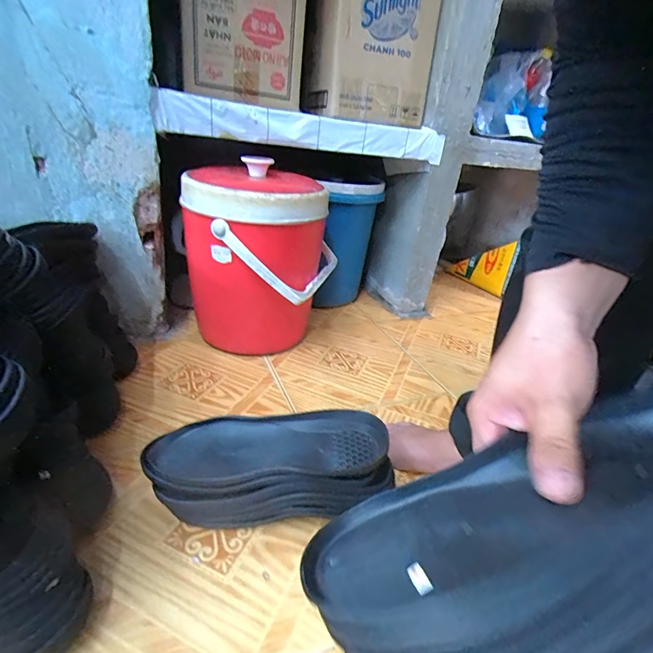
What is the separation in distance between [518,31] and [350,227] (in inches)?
32.84

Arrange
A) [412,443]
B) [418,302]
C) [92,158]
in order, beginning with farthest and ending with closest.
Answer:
[418,302]
[92,158]
[412,443]

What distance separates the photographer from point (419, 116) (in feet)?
2.840

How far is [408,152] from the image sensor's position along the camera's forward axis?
0.836 meters

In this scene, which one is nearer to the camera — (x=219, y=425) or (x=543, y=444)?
(x=543, y=444)

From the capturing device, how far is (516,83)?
116.8 centimetres

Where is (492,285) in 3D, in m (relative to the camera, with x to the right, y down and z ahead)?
(0.510, -0.125, 1.200)

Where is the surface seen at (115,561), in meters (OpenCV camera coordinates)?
(-0.215, 0.239, 0.398)

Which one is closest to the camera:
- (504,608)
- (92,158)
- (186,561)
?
(504,608)

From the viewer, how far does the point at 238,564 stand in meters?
0.414

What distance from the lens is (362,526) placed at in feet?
0.816

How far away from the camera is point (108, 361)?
566mm

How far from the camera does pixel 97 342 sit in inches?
21.43

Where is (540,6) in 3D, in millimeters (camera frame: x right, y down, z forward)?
(625, -934, 1142)

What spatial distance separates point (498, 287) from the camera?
1178 millimetres

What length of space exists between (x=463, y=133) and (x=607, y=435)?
0.785 m

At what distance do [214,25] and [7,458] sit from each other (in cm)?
75.9

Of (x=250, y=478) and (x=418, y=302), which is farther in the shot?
(x=418, y=302)

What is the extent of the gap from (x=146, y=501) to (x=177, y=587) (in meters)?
0.118

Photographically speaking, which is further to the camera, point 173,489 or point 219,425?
point 219,425

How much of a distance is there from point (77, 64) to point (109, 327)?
376 millimetres

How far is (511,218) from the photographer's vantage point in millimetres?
1473

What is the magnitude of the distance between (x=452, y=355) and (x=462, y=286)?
43.5 cm
